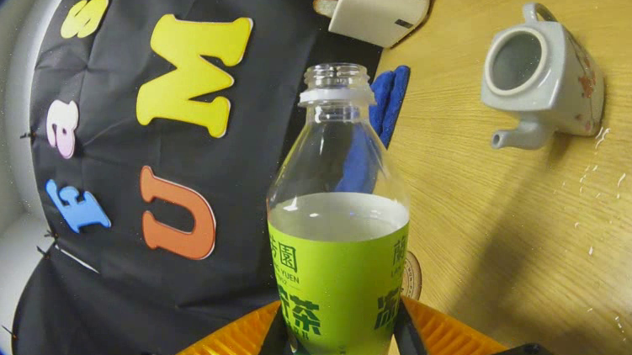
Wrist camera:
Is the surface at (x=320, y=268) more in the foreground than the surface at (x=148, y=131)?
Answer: yes
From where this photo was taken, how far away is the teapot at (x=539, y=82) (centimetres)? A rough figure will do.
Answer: approximately 8 cm
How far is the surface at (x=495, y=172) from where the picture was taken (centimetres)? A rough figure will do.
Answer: approximately 18 cm
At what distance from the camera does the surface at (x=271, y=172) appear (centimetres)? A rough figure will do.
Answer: approximately 62 cm
